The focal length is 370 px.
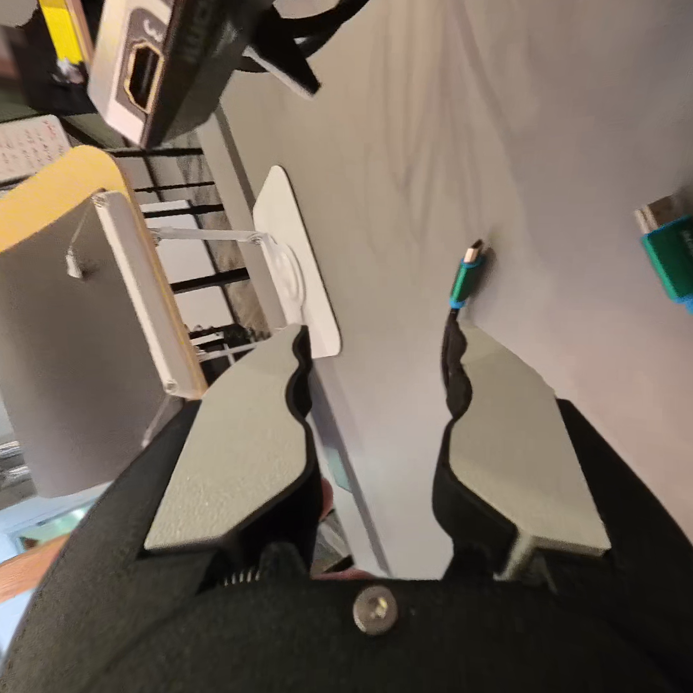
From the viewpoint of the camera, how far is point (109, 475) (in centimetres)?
43.8

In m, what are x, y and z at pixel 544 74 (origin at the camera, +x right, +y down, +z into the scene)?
(0.086, -0.116, 0.152)

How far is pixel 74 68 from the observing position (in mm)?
2148

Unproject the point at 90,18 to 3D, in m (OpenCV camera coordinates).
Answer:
(-1.193, -1.556, 1.911)

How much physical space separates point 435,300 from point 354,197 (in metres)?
0.120

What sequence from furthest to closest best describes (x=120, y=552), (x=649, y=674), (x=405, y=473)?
(x=405, y=473) > (x=120, y=552) > (x=649, y=674)

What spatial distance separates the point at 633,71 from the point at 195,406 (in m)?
0.183

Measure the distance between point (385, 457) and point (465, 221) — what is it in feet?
0.954

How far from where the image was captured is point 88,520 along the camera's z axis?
0.222ft

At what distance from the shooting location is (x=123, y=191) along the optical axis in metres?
0.393

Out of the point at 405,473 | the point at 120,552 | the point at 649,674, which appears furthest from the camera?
the point at 405,473

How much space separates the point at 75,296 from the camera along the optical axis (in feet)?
1.401

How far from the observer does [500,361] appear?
100mm

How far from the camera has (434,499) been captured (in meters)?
0.076

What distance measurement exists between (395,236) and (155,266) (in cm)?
25.4

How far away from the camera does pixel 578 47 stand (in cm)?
13.9

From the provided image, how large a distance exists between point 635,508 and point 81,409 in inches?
20.60

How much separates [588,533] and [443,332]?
0.212 m

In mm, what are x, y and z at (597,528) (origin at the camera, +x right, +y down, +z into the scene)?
(43, 31, 58)

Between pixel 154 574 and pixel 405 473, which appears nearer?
pixel 154 574

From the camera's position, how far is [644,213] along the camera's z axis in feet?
0.400

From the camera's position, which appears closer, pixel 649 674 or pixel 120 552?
pixel 649 674
